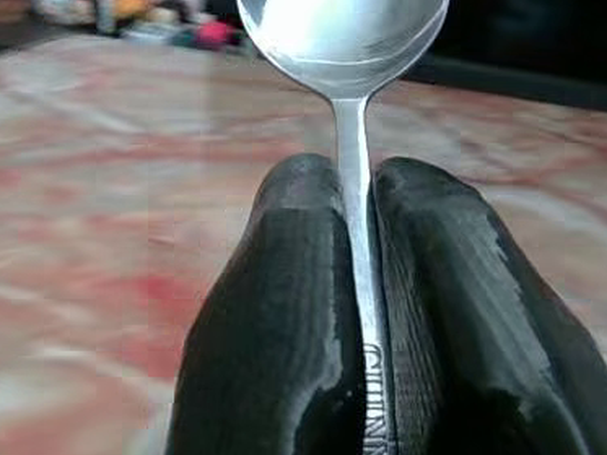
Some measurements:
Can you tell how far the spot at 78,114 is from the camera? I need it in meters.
~0.596 meters
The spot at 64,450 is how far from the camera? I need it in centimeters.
~24.0 centimeters
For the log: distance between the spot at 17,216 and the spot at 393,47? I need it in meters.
~0.341 meters
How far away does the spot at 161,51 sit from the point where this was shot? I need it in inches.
~35.3 inches
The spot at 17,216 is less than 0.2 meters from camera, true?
No
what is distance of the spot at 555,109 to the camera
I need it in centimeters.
~88.1 centimeters
